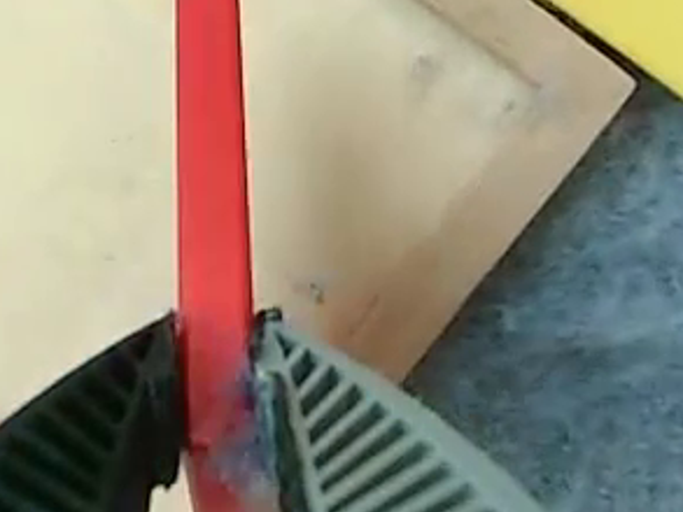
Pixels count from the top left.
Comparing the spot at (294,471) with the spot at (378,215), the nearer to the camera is the spot at (294,471).
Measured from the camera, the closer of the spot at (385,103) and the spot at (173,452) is the spot at (173,452).
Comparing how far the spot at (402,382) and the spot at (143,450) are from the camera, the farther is the spot at (402,382).
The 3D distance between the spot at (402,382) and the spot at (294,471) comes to seven centimetres.
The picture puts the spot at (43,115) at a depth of seventeen centimetres.
